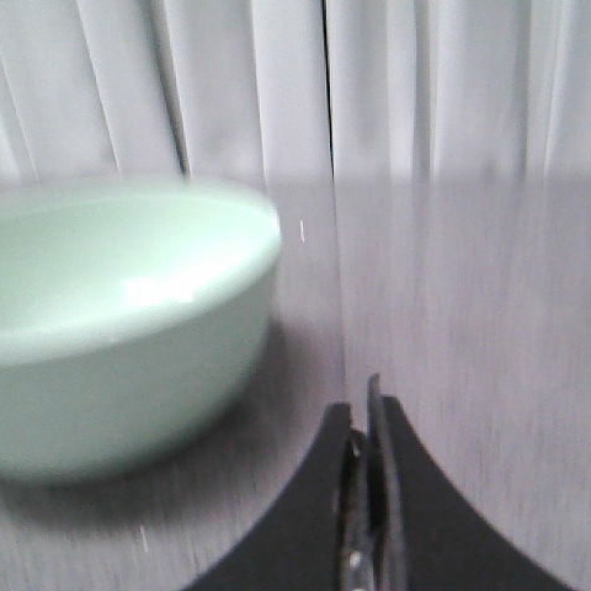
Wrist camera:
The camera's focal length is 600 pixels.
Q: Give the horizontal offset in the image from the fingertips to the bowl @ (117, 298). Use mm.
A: left by 159 mm
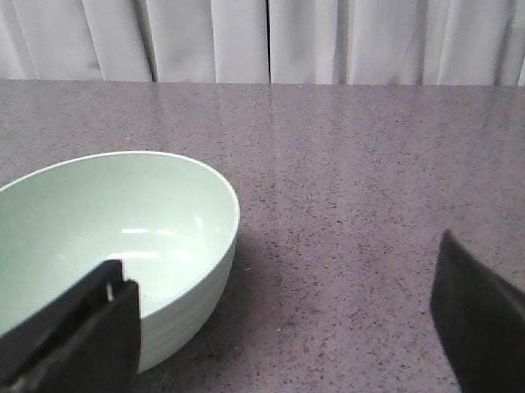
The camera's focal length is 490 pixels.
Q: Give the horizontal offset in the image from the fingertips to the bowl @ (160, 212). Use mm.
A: left by 105 mm
